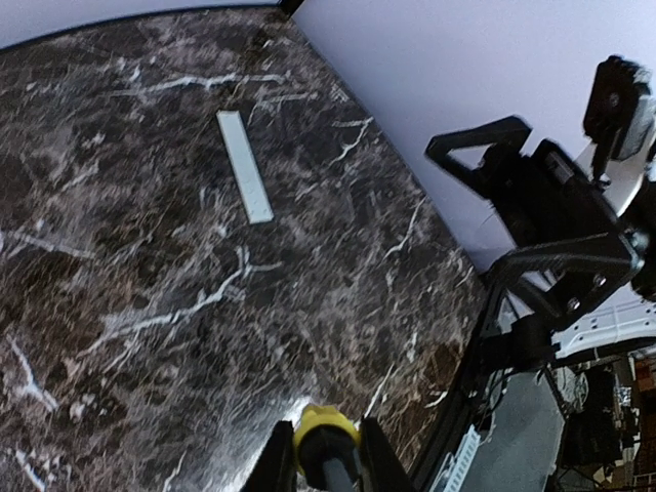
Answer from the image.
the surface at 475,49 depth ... 0.502 m.
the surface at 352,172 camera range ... 0.517 m.
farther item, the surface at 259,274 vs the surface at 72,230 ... The surface at 259,274.
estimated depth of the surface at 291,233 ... 0.408 m.
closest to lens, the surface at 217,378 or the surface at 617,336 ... The surface at 217,378.
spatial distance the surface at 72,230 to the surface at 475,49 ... 0.636 m.
